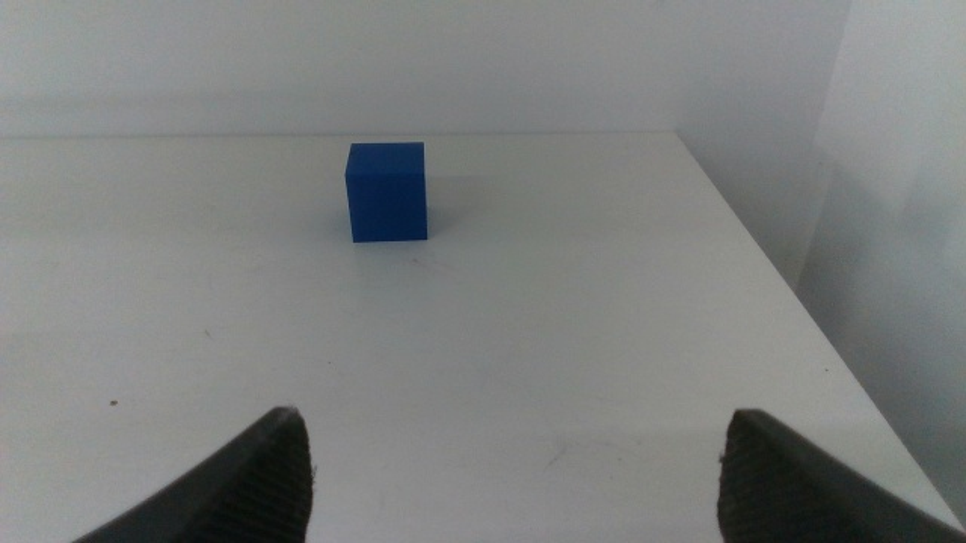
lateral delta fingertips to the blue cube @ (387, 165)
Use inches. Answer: 2.8 to the left
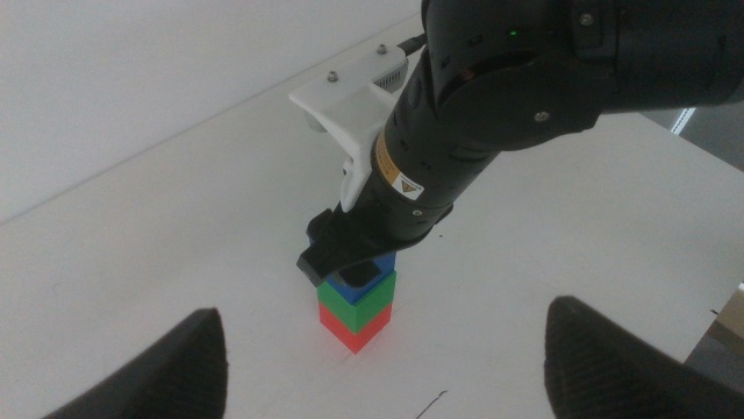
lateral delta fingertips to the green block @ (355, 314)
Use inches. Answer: 0.7 to the left
